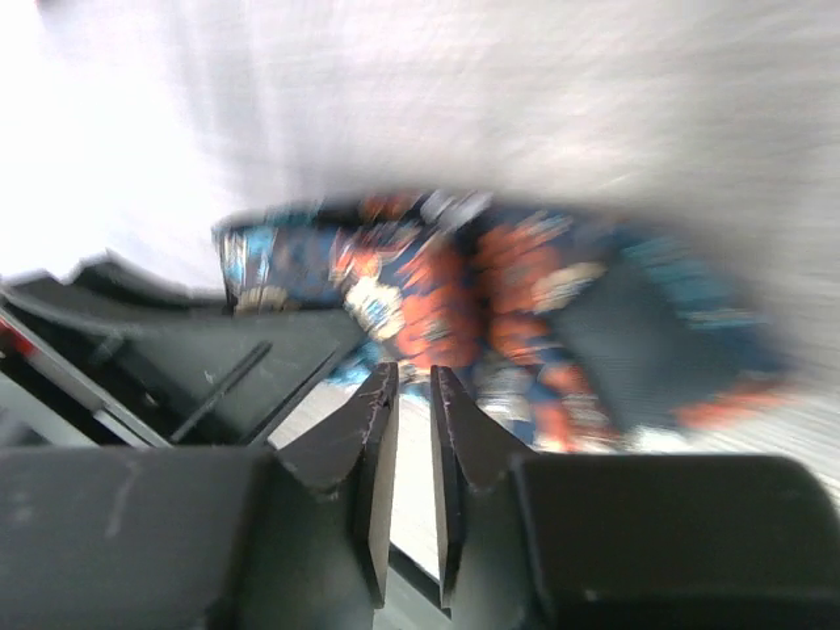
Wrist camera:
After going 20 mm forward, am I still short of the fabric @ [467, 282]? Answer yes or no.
yes

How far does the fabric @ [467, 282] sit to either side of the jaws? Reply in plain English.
Maybe 18 mm right.

